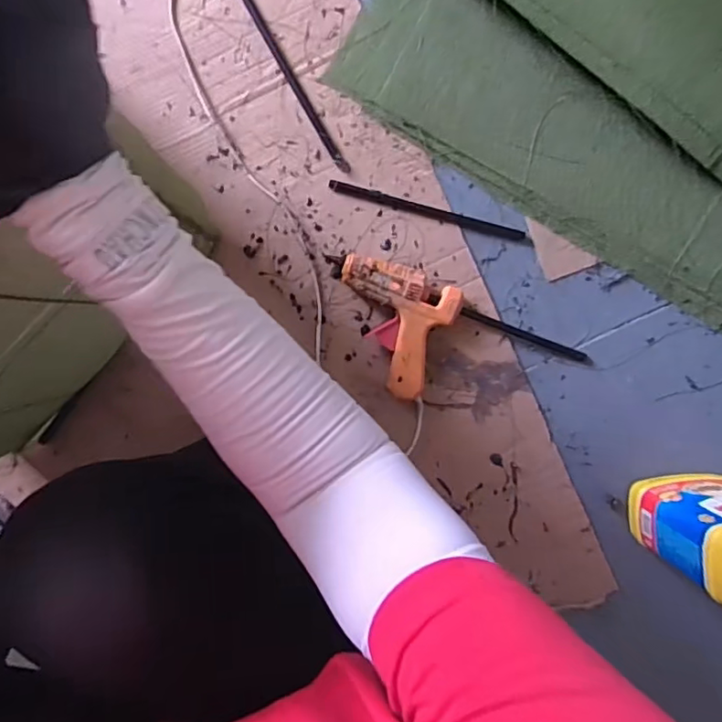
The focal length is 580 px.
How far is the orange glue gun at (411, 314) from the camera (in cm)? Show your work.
Edge pixels: (343, 261), (459, 315)
Physical size ≈ 16.8 cm
Size in the image = sqrt((459 - 343)^2 + (315 - 261)^2) = 128 px
Distance from the camera = focal length * physical size / size in the image = 580 * 16.8 / 128 = 76.1 cm
